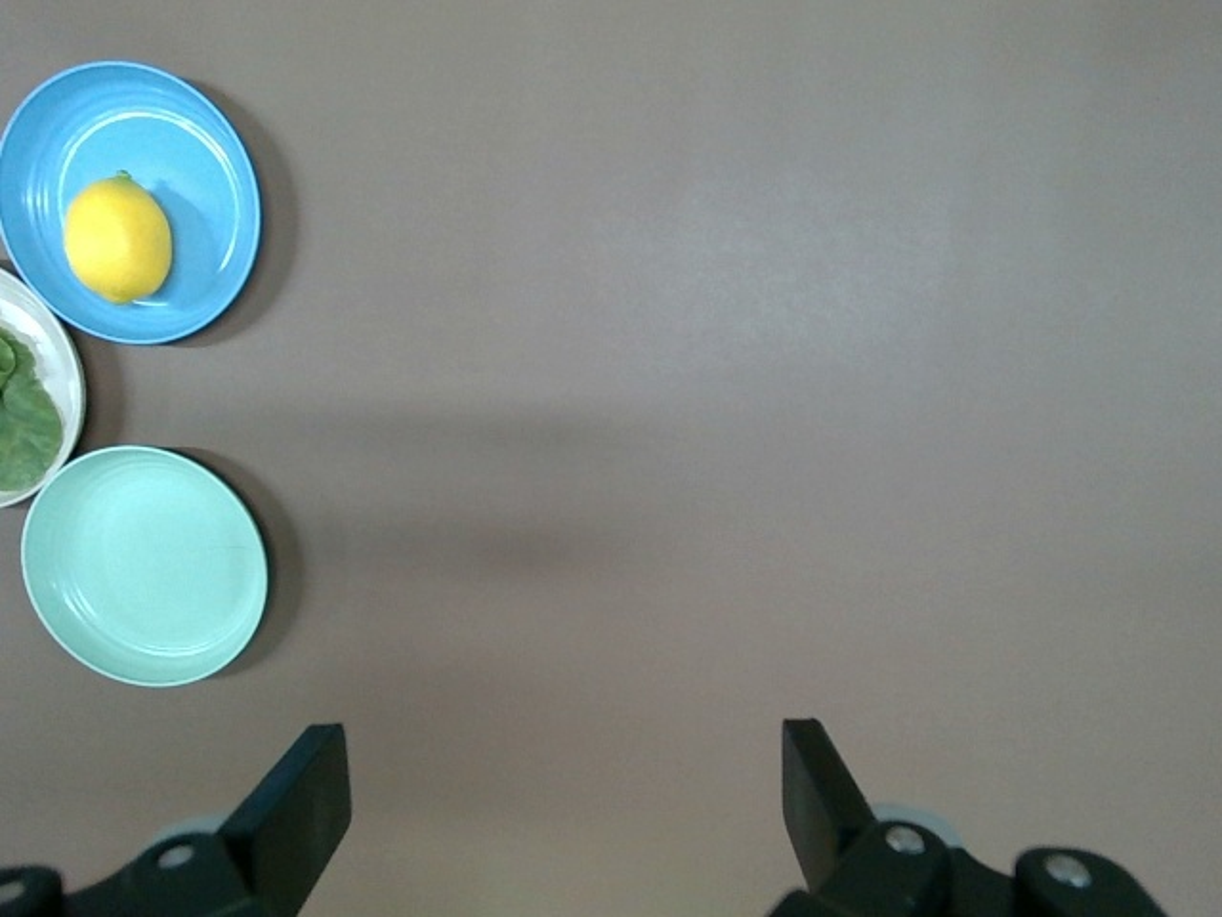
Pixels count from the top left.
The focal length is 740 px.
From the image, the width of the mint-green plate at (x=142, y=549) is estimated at 19.6 cm.
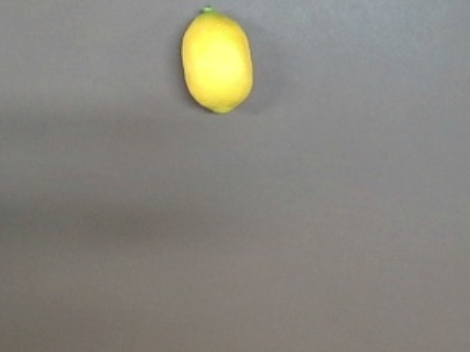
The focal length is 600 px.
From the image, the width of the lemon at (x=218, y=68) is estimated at 5.9 cm.
